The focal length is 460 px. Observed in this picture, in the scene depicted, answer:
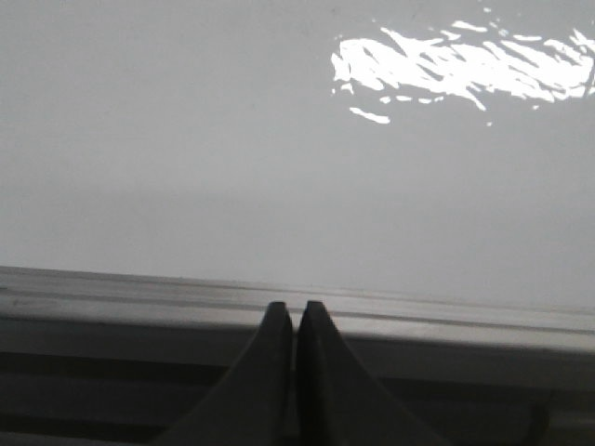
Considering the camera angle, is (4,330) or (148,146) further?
(148,146)

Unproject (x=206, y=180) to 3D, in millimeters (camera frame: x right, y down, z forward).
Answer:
(-40, -10, 200)

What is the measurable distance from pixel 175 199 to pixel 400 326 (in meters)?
0.108

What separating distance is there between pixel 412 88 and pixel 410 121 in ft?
0.051

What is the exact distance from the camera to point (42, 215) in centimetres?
19.5

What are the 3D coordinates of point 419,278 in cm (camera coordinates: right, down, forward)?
(5.3, 3.2, 19.9)

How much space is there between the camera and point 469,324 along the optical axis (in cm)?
18.9

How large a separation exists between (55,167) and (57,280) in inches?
1.93

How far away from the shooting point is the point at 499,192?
0.205 m

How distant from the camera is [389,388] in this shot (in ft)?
0.656

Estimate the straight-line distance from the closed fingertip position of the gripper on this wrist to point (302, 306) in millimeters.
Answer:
67

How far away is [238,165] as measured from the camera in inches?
7.94

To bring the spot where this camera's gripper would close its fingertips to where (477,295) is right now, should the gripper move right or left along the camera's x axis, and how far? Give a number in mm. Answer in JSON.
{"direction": "right", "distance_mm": 77}

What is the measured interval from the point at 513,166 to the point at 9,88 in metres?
0.224

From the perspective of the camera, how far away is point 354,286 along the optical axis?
0.641 feet

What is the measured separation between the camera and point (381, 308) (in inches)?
7.34

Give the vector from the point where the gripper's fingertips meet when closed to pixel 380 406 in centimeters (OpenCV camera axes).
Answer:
(1.3, -0.2, -4.4)

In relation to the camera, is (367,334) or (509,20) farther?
(509,20)

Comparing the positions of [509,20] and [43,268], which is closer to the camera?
[43,268]

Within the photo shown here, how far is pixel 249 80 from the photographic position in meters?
0.207

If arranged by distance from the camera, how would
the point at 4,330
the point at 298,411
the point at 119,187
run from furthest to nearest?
the point at 119,187
the point at 4,330
the point at 298,411

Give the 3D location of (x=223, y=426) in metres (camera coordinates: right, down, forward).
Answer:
(-0.010, 0.031, 0.065)

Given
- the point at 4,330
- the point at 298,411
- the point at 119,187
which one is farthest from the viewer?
the point at 119,187

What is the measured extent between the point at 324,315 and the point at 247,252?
0.097 meters

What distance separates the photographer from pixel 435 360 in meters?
0.191

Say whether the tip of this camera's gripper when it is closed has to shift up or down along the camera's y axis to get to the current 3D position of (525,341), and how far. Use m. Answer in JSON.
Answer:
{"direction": "down", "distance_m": 0.023}
